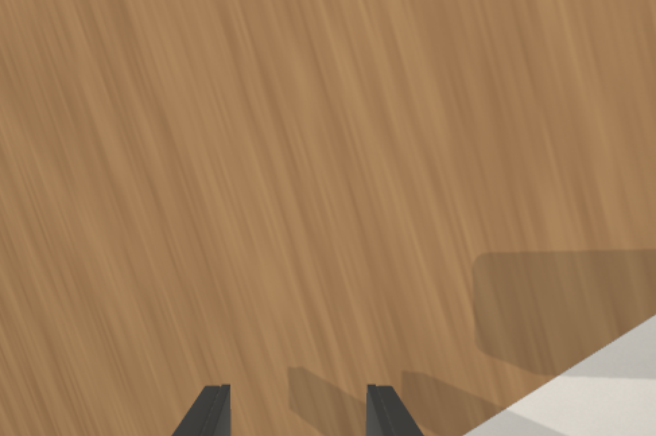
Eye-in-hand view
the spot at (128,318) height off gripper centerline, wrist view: 0.4 inches up
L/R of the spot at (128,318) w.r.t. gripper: left
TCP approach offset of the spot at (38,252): 1.9 inches
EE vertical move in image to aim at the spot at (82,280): up
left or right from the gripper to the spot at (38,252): left
